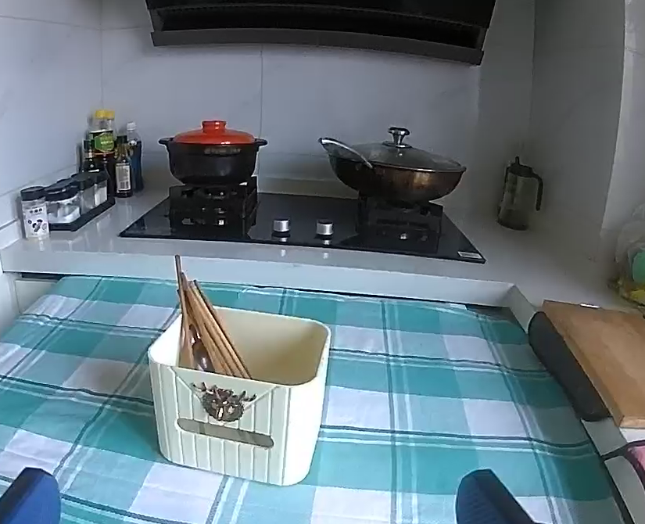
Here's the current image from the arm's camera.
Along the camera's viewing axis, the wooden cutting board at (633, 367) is 56.0 centimeters out.
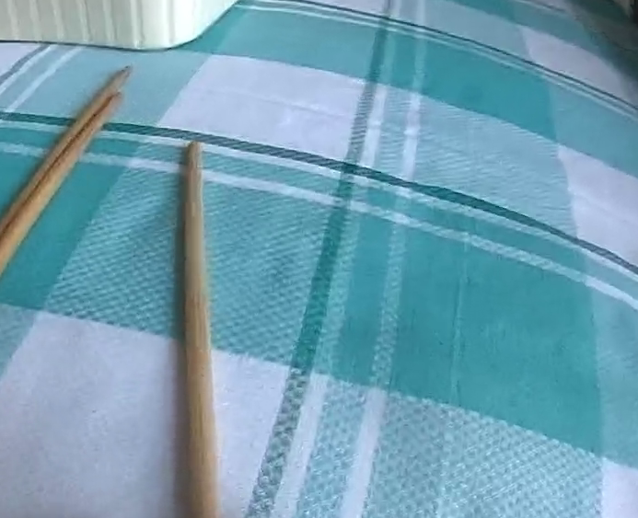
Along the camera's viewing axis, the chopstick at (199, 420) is 13.8 centimeters out.
